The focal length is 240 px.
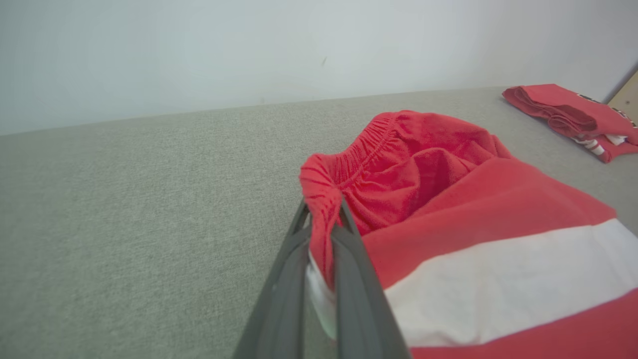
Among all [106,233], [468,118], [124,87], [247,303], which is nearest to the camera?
[247,303]

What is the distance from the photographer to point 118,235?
6.32 inches

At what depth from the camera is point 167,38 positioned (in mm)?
350

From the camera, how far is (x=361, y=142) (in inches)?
7.01

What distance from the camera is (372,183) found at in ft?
0.545

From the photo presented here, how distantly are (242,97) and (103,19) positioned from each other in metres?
0.217

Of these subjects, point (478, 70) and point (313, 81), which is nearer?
point (313, 81)

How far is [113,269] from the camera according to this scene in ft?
0.476

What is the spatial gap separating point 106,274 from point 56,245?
0.161ft

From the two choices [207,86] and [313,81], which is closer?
[207,86]

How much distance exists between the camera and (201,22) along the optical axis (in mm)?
352

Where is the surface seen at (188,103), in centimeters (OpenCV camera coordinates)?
(-23.4, -15.5, 42.5)

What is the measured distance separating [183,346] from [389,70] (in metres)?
0.561

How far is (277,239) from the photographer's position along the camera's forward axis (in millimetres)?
168

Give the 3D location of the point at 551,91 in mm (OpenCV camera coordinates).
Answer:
(370, -158, 365)

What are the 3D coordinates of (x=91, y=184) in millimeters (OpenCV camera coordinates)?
(-186, -5, 190)

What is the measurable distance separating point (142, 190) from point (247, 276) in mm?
117

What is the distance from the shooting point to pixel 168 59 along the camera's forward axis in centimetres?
36.9

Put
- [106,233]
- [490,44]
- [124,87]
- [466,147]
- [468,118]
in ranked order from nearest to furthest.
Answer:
[106,233] < [466,147] < [468,118] < [124,87] < [490,44]

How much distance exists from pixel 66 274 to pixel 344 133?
0.252 metres

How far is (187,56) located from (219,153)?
259 mm

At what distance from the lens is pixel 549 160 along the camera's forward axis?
27.1cm

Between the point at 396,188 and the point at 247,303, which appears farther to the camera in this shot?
the point at 396,188
